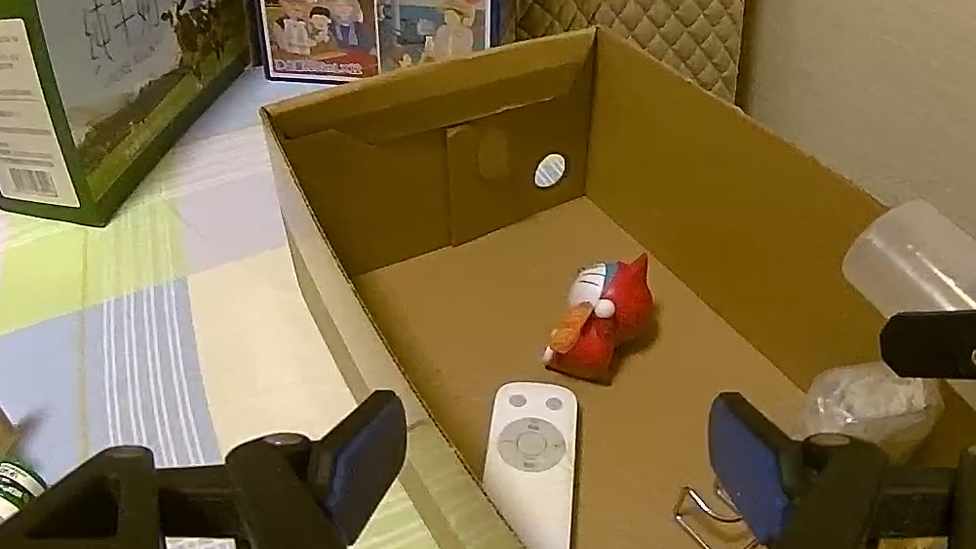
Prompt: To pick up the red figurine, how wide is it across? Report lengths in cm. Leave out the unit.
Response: 4.2

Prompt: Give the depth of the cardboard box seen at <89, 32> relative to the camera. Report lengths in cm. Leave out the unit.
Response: 40.8

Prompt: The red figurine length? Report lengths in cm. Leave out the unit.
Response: 6.5

